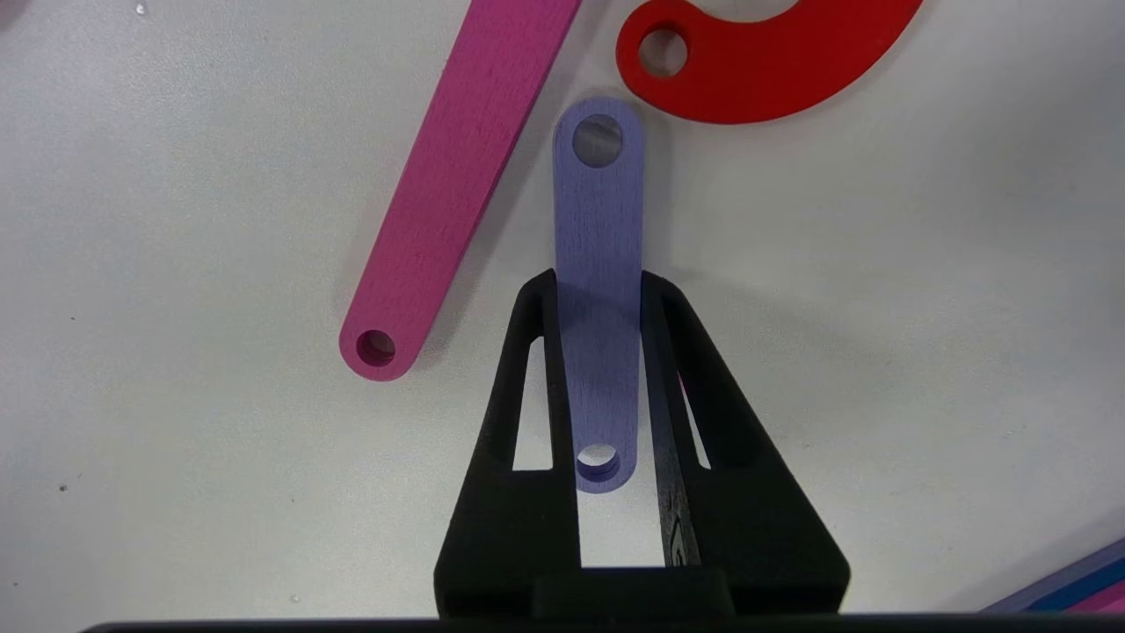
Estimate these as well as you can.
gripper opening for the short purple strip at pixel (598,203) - 0.6 in
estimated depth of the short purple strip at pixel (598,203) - 4.3 in
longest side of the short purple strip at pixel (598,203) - 3.3 in
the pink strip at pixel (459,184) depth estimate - 4.7 in
